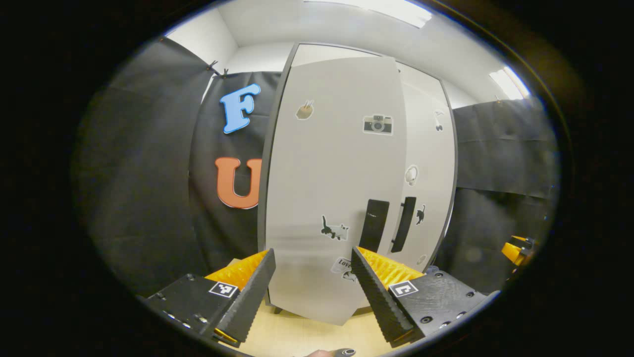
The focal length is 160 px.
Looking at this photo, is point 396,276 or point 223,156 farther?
point 223,156

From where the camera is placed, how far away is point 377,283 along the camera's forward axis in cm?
7.5

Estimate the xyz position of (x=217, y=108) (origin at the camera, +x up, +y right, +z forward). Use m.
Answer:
(0.502, -0.598, 0.719)

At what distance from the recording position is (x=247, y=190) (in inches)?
31.12

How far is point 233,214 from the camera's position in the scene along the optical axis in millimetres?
775

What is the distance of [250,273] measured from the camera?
0.088 metres

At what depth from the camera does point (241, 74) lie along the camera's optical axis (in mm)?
742

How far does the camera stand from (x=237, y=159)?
2.502ft

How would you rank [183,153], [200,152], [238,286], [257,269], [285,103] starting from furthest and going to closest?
[200,152]
[183,153]
[285,103]
[257,269]
[238,286]

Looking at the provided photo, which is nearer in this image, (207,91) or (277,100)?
(277,100)

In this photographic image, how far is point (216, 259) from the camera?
768 mm

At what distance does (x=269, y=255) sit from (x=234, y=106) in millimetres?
967

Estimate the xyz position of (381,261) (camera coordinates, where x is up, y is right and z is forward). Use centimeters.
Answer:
(-7.3, 5.2, 10.5)

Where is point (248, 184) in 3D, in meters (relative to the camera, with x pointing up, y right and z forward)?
(-0.017, -0.366, 0.790)

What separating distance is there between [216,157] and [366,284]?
91.1cm

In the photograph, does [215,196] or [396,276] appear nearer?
[396,276]

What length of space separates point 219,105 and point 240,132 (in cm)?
27.3

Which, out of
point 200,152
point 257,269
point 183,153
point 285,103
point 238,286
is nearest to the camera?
point 238,286

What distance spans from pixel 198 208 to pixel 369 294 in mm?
967

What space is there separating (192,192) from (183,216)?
17.1 cm

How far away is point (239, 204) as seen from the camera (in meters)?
0.777

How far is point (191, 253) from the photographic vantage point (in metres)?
0.627

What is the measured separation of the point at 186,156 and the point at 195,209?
1.129 feet
